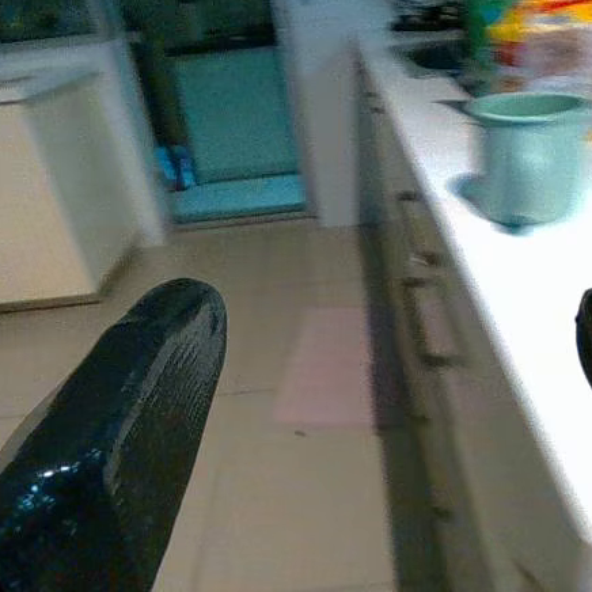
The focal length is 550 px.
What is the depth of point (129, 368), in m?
0.07
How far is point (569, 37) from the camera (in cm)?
49.3
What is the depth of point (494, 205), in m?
0.39
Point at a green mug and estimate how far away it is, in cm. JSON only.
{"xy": [532, 137], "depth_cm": 35.5}
